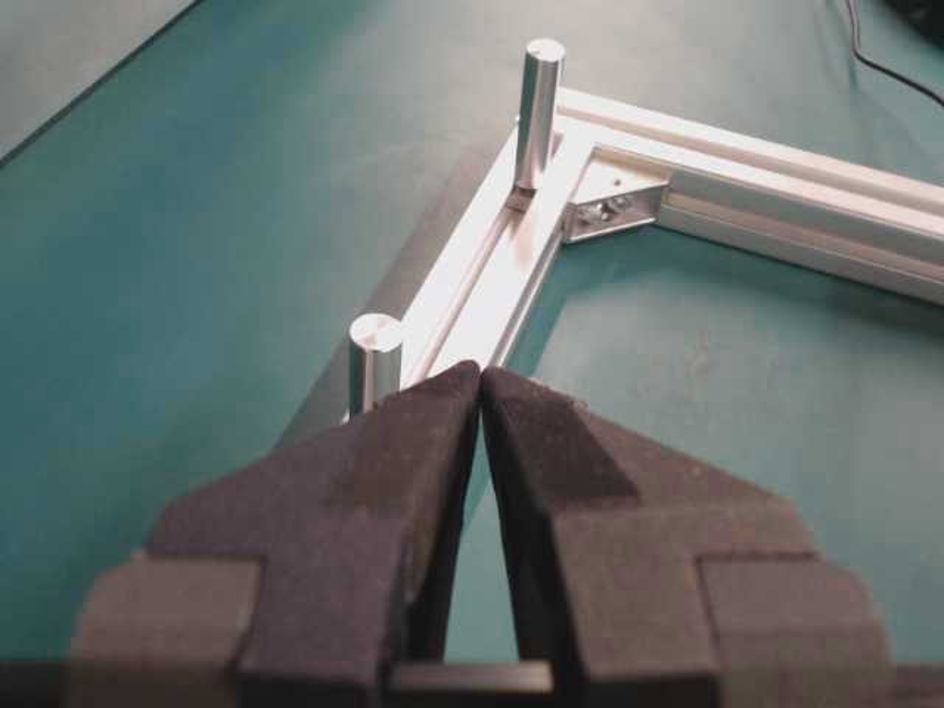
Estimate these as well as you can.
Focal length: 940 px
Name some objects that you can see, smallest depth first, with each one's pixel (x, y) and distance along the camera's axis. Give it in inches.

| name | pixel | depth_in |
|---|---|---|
| silver metal cylinder | [375, 338] | 8.0 |
| silver metal cylinder | [543, 68] | 11.7 |
| aluminum extrusion frame | [614, 167] | 14.2 |

